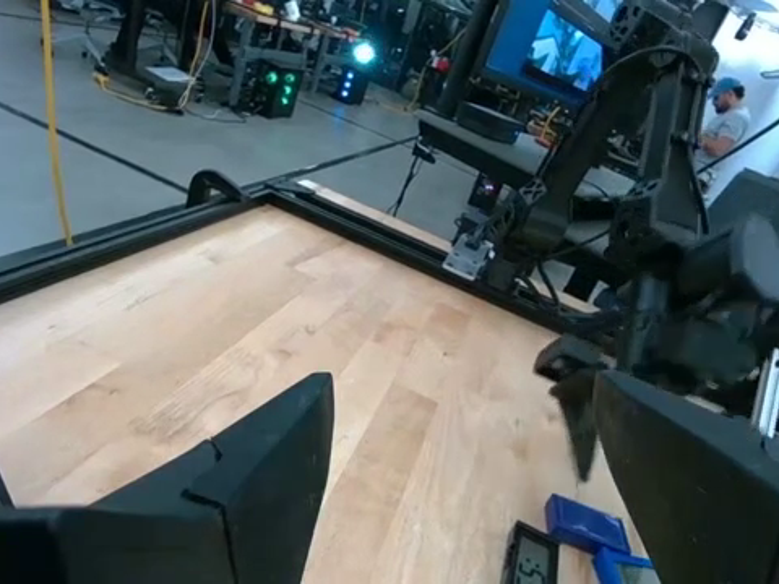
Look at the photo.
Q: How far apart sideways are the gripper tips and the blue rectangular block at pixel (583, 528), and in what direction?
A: 0.118 m right
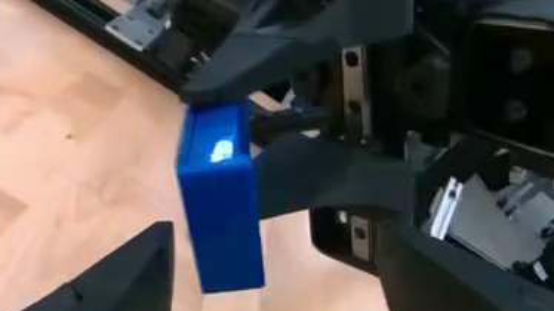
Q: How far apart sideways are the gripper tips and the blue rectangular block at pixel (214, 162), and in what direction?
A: 0.013 m left
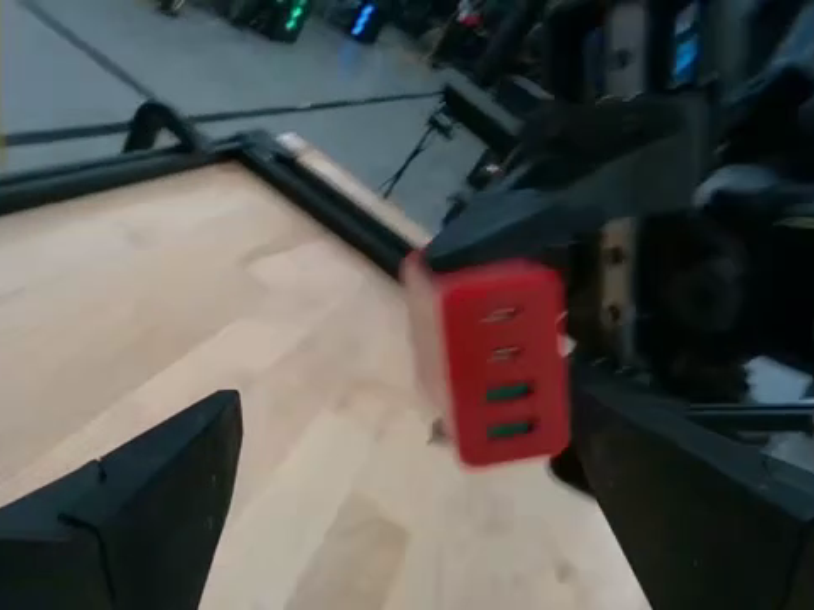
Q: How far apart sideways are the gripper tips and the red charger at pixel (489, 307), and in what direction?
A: 0.019 m right
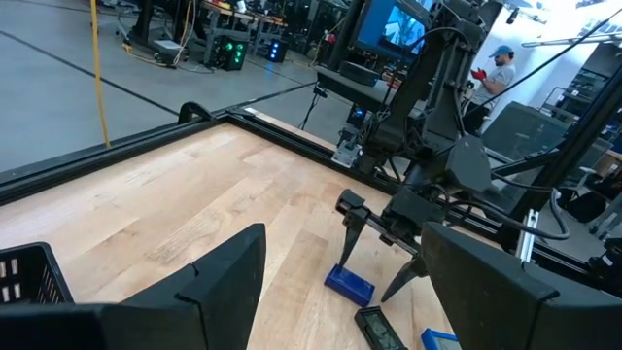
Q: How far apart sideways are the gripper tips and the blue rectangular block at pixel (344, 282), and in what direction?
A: 0.029 m right
